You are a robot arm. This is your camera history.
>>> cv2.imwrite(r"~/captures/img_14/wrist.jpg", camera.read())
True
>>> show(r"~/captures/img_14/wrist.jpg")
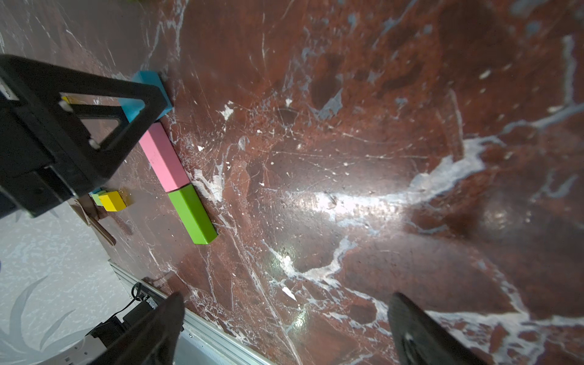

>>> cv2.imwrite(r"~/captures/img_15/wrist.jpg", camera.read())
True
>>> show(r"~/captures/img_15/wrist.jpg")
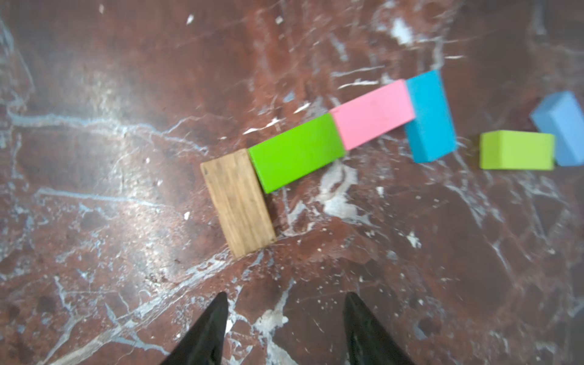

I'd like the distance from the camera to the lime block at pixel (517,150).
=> Around 17.3 cm
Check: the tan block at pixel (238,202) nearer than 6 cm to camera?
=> Nope
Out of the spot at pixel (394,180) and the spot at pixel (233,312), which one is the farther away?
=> The spot at pixel (394,180)
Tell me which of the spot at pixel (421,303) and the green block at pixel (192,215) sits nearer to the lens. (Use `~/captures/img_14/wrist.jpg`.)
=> The spot at pixel (421,303)
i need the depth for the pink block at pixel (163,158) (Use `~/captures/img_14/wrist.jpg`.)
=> Around 19.4 cm
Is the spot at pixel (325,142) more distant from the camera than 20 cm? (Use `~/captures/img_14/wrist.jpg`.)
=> Nope
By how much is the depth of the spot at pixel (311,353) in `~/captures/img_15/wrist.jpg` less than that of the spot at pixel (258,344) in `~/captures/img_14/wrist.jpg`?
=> 13.1 cm
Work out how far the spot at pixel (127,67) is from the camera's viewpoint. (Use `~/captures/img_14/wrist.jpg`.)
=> Around 19.0 cm
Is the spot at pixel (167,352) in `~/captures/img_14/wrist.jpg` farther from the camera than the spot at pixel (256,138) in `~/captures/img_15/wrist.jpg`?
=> Nope
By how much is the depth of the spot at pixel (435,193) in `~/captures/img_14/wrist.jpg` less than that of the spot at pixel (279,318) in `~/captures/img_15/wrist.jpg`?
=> 5.2 cm
